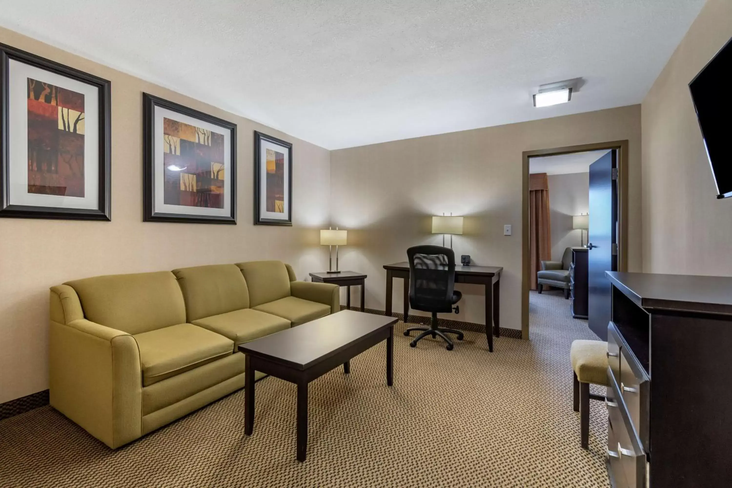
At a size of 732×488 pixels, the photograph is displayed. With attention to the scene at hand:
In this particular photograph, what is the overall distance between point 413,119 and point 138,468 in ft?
11.6

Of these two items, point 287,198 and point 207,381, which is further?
point 287,198

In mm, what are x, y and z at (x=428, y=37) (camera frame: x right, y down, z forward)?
(401, -1326, 2033)

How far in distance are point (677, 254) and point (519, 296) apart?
1546mm

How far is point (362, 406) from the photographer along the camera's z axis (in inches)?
82.7

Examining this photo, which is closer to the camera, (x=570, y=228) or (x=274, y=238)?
(x=274, y=238)

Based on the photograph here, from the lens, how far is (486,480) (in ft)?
4.85

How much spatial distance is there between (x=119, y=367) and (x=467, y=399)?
6.89ft

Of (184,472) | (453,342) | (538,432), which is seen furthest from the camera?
(453,342)

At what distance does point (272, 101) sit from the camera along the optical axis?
3059 mm

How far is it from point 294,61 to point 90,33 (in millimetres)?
1274

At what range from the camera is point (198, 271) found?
9.11 feet

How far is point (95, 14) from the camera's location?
1.85 meters

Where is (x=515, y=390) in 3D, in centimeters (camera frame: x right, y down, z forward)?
(111, 108, 235)

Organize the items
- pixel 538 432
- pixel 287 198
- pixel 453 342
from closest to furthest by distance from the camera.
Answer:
pixel 538 432, pixel 453 342, pixel 287 198

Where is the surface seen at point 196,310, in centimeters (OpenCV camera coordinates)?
(-140, 55, 263)

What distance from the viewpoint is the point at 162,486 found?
4.71 feet

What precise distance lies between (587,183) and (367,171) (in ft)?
15.6

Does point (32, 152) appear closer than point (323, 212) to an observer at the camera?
Yes

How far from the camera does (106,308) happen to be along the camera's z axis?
210 cm

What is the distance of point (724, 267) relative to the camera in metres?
1.55

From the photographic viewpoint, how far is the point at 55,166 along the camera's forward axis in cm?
212

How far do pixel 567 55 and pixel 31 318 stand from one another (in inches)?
158
